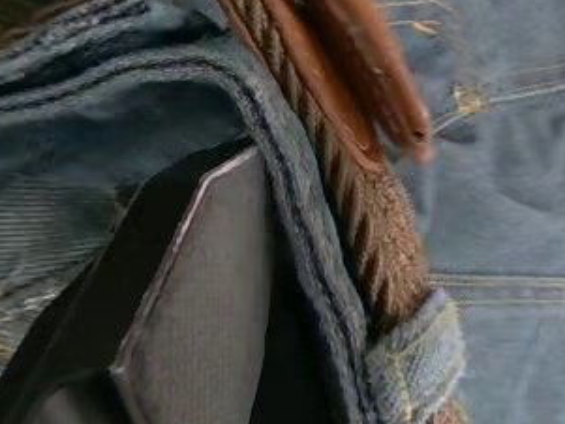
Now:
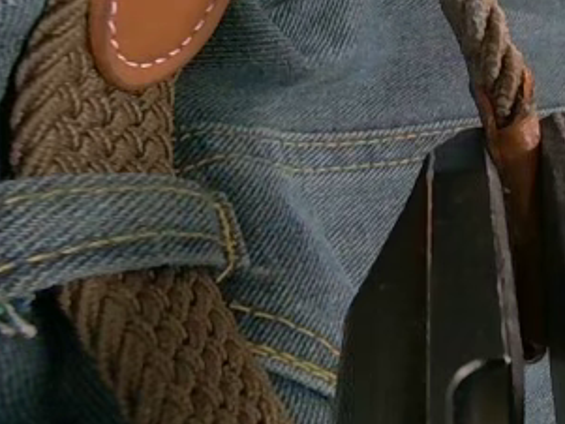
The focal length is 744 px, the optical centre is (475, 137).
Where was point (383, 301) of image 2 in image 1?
on the gripper
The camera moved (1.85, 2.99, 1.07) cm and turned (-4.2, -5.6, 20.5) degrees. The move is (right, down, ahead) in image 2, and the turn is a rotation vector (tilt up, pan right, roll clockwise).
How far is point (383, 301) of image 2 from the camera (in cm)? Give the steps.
In image 1: it moves with the camera, so can't triangulate
Depth ≈ 6.5 cm
